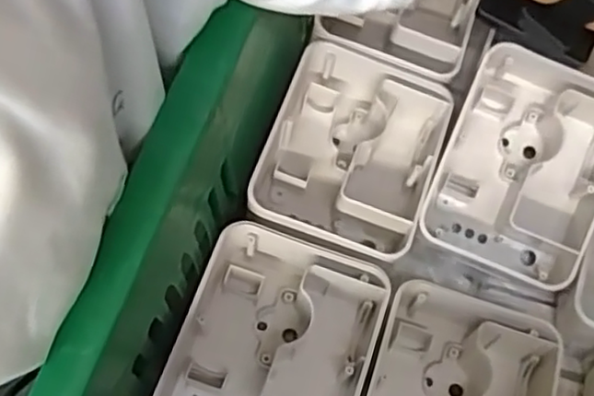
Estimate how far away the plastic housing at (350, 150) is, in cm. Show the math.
Edges: (386, 63), (317, 240)
Physical span ≈ 11.8 cm
Span in pixels = √((386 - 317)² + (240 - 63)²) = 190 px
Focal length ≈ 650 px
Distance from the camera = focal length · physical span / span in pixels = 650 · 11.8 / 190 = 40.4 cm
